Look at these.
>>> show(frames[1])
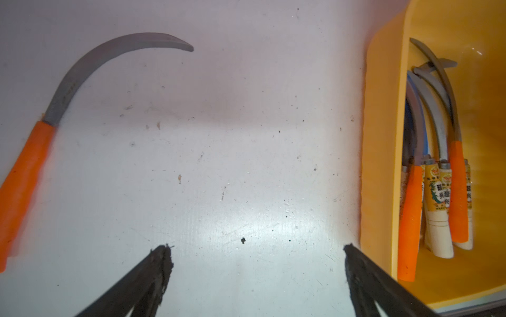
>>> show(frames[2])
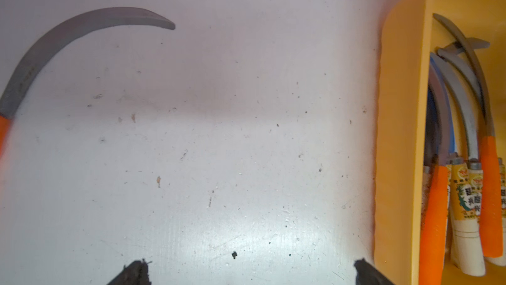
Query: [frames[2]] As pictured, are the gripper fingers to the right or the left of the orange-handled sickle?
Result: Right
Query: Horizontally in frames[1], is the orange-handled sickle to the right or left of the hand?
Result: Left
